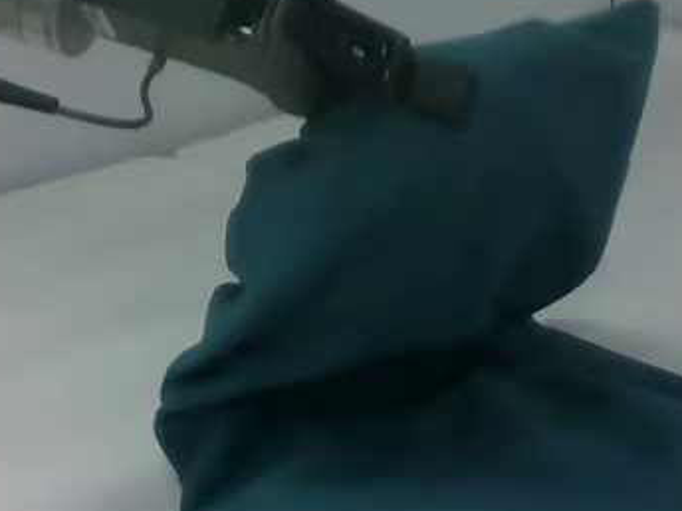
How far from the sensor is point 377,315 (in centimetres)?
52.1

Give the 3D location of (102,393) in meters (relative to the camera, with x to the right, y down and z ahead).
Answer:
(-0.121, 0.070, 0.606)

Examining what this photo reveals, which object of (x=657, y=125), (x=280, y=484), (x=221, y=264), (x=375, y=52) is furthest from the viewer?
(x=657, y=125)

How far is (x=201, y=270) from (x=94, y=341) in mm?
112

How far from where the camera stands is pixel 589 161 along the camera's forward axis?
0.53m

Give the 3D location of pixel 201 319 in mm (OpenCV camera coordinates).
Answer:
(-80, 37, 686)

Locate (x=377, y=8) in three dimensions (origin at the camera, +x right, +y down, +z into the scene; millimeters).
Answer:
(36, -246, 1198)

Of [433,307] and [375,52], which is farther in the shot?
[433,307]

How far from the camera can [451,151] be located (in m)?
0.49

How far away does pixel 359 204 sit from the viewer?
1.575ft

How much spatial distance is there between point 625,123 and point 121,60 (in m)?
0.60

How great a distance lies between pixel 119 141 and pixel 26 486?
56.3 centimetres

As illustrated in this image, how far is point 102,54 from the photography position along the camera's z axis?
3.336 feet

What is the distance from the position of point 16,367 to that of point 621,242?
1.201 feet

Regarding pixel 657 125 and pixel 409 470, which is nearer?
pixel 409 470

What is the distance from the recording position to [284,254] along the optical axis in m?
0.48

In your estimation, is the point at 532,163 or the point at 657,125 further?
the point at 657,125

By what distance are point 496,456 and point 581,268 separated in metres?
0.11

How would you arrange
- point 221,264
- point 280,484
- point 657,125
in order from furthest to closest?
point 657,125, point 221,264, point 280,484

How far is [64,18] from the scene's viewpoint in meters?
0.45

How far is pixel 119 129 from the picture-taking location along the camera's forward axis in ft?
3.41

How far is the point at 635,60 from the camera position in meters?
0.52

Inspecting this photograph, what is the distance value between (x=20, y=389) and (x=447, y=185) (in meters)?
0.26
